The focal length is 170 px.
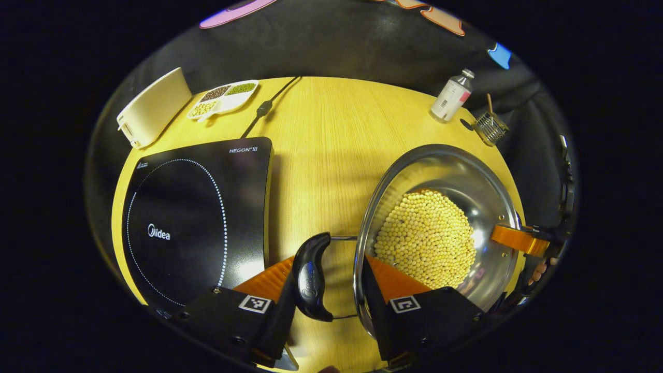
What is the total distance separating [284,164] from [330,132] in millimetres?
92

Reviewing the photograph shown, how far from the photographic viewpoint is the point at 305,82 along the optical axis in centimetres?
30.8

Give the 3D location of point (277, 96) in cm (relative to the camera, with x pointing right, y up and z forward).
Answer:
(-10.6, 20.3, 26.1)

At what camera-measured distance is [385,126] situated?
26.4 centimetres

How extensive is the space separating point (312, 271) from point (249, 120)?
0.883ft

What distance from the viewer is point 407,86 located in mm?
359

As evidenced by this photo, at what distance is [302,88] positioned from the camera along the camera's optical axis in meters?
0.294

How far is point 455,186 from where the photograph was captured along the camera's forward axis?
0.177 m

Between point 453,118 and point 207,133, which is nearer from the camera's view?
point 207,133

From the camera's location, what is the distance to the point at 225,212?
0.418ft

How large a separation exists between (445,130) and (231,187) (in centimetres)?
41.2

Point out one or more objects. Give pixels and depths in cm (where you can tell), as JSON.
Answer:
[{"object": "round stainless-steel pot", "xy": [440, 166], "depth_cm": 15.6}, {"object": "black glass induction cooktop", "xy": [191, 217]}, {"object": "yellow wooden table", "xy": [321, 150], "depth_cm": 22.4}, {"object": "cream toaster", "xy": [153, 106]}, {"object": "black power cord", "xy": [267, 106]}]

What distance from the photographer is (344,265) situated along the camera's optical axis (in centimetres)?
16.0

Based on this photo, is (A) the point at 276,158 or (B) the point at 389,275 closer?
(B) the point at 389,275

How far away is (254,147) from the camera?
6.25 inches

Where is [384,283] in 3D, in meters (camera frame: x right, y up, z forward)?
(0.035, -0.071, 0.089)

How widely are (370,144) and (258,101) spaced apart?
0.238m

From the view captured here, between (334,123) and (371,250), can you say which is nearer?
(371,250)
